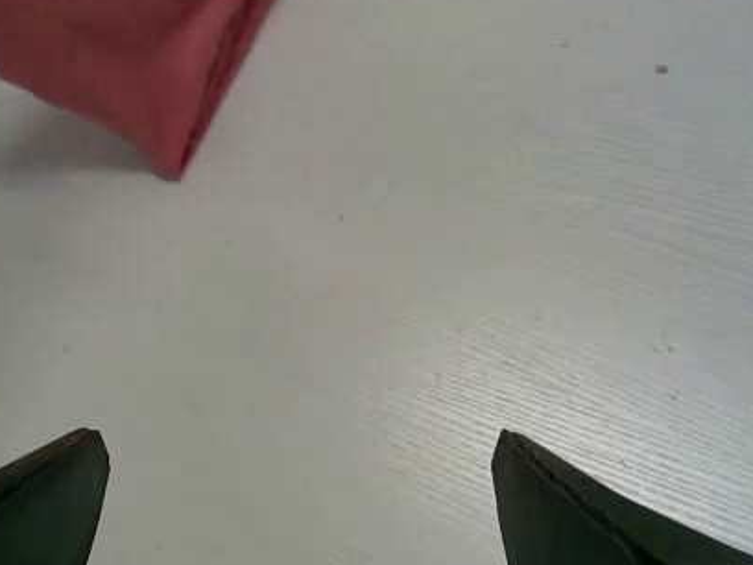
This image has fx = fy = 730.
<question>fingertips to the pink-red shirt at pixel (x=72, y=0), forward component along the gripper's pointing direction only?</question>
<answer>The pink-red shirt at pixel (x=72, y=0) is 34.1 cm ahead.</answer>
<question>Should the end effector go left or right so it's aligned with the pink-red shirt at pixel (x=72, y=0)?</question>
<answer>Left.</answer>
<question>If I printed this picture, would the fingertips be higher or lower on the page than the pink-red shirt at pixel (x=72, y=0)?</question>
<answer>In the picture, the fingertips appear lower than the pink-red shirt at pixel (x=72, y=0).</answer>
